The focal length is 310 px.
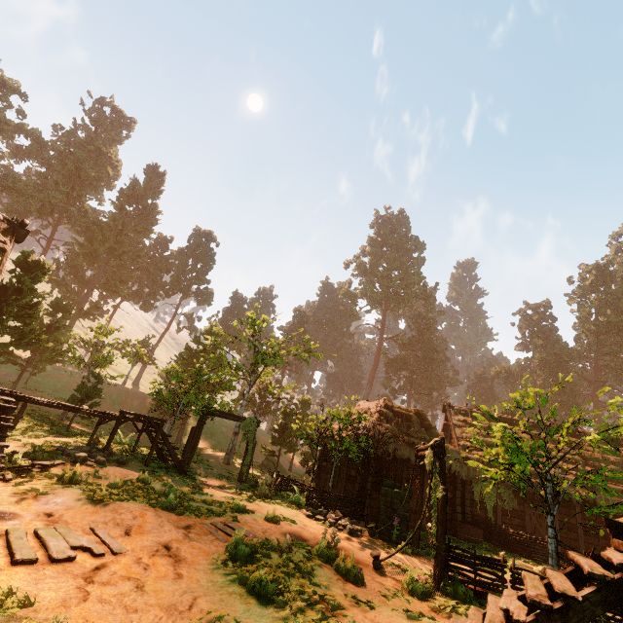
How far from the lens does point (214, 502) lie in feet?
36.5

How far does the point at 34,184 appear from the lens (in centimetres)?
3834

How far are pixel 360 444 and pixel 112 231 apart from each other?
149 feet

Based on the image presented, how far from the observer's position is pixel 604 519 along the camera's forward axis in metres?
4.93

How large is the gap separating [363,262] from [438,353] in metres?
23.2

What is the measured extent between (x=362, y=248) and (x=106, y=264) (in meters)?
46.9

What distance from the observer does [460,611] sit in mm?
6797

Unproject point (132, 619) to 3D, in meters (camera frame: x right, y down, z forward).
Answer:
(-2.45, 4.23, 4.28)

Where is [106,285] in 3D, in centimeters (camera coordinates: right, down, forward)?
(-2775, -349, 4219)

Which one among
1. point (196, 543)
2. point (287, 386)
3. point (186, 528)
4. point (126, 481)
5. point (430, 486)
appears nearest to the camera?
point (196, 543)

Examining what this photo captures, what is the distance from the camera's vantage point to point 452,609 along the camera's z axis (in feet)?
21.7

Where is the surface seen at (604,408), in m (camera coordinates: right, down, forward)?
(50.94, 16.81, 54.06)

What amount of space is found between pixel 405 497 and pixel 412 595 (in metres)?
5.07

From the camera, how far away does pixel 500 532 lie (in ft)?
50.9

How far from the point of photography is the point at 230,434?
140ft

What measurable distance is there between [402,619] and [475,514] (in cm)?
1579

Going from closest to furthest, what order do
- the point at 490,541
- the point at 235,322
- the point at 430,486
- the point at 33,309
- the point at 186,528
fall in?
the point at 186,528 < the point at 430,486 < the point at 490,541 < the point at 33,309 < the point at 235,322

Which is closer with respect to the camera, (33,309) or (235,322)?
(33,309)

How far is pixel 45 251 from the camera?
40.1m

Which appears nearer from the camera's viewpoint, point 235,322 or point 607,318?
point 235,322

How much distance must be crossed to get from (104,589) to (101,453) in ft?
31.1

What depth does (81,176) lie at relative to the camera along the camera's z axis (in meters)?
41.0

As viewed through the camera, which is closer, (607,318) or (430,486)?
(430,486)
